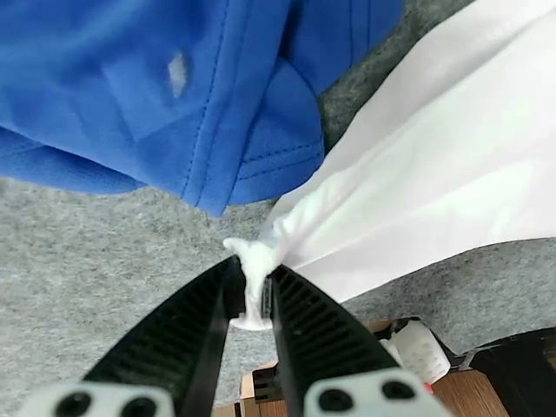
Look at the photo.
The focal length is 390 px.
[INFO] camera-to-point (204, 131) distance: 119mm
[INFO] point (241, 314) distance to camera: 129mm
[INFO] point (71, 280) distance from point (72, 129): 101mm
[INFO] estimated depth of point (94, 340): 216mm
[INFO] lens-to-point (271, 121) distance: 127mm
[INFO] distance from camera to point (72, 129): 109mm
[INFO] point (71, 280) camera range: 184mm
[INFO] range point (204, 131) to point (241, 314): 59mm
